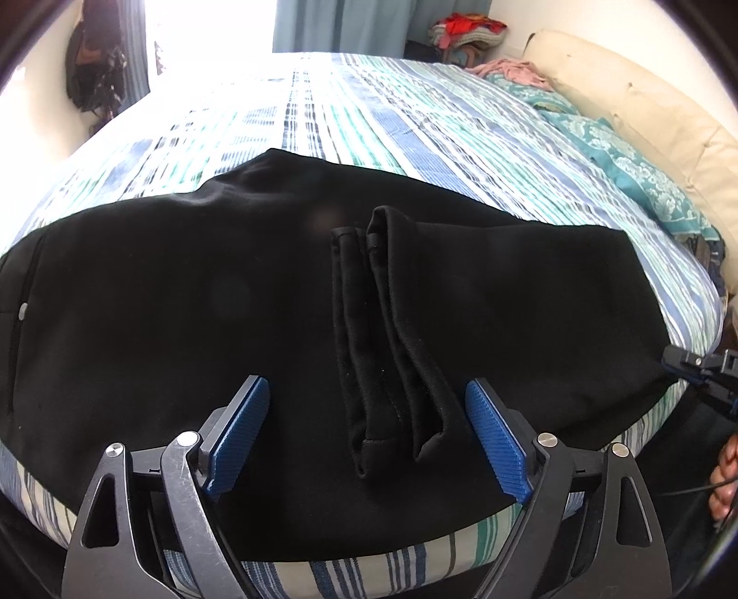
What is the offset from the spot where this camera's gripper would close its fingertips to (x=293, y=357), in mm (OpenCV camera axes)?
(-32, -12, -8)

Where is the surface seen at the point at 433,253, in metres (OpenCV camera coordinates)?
(0.037, -0.028, 0.148)

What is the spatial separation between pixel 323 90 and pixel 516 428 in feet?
2.228

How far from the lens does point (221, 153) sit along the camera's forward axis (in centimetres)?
26.3

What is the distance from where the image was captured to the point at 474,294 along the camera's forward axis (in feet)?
0.467

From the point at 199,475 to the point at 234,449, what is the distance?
0.059 ft

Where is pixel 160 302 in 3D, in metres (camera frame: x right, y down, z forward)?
(-0.101, -0.001, 0.114)

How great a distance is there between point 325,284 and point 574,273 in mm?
161

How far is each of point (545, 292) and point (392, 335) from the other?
10.3 centimetres

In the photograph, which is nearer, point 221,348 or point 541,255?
point 221,348

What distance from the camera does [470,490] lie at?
0.318 ft

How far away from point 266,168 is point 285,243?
0.242 feet

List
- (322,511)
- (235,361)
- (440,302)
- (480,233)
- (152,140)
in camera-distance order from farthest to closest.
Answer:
(152,140), (480,233), (440,302), (235,361), (322,511)

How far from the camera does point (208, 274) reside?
128 millimetres

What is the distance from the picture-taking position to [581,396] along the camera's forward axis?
12.0 cm

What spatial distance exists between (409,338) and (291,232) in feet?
0.293

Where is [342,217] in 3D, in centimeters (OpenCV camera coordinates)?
(-1.3, -5.4, 16.6)

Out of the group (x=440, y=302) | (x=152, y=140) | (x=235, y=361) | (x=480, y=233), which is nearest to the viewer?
(x=235, y=361)

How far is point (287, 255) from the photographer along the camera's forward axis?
14.5 cm

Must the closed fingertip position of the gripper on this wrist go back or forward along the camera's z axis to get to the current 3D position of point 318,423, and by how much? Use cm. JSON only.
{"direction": "back", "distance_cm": 2.3}

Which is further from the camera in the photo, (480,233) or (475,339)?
(480,233)

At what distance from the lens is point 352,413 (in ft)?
0.352

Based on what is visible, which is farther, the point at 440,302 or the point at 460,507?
the point at 440,302

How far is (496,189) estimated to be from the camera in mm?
288

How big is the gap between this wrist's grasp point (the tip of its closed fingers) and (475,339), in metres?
0.058

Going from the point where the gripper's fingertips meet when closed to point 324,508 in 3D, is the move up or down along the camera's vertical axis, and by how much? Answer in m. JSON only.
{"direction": "down", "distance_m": 0.043}

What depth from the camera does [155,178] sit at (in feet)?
0.772
